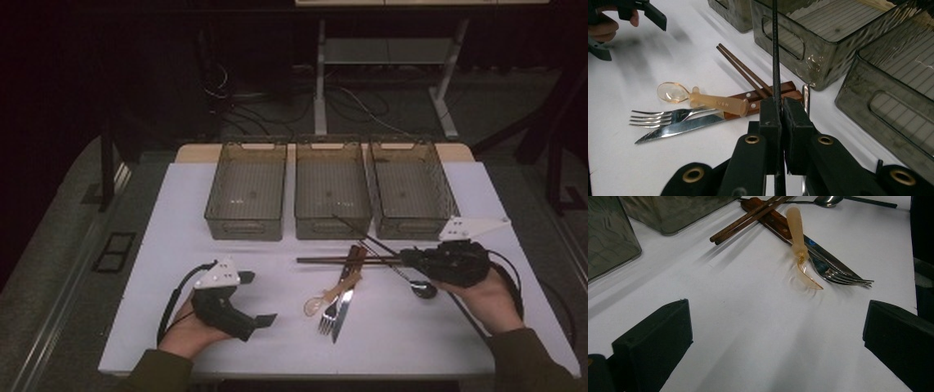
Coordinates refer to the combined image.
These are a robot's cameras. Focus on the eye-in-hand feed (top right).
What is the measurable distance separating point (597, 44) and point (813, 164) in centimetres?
28.5

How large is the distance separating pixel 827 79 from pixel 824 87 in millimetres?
13

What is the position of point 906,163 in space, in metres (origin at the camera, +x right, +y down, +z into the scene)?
(0.138, 0.061, 0.166)

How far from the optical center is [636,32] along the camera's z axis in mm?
357

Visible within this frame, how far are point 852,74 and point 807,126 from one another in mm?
123

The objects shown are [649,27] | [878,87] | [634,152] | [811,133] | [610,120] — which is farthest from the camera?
[649,27]

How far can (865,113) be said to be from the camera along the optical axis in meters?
0.18

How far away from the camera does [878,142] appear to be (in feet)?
0.61

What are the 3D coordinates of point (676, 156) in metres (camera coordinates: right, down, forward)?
(-0.092, 0.064, 0.194)

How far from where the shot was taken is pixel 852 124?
20.0 cm

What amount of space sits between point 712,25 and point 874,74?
30.4cm

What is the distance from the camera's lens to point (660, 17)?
0.27 metres

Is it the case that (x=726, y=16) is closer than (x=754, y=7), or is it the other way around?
(x=754, y=7)

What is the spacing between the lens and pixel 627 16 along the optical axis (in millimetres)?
272

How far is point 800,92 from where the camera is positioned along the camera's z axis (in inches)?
8.66

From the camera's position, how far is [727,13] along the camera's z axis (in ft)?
1.07

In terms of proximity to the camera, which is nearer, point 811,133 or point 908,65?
point 811,133
